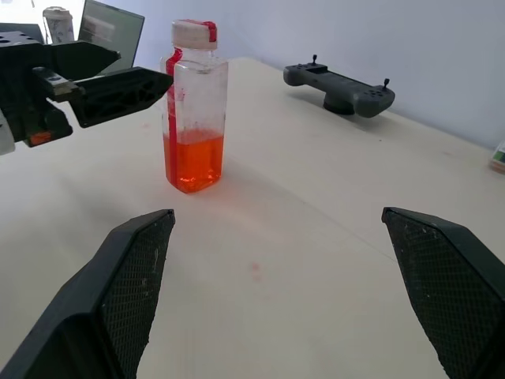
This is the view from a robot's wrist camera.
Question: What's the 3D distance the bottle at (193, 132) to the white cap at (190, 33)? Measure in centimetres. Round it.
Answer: 9

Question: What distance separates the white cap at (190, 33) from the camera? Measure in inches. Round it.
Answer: 10

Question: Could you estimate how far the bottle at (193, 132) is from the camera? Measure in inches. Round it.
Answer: 12

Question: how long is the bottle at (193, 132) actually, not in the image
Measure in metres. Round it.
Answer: 0.16

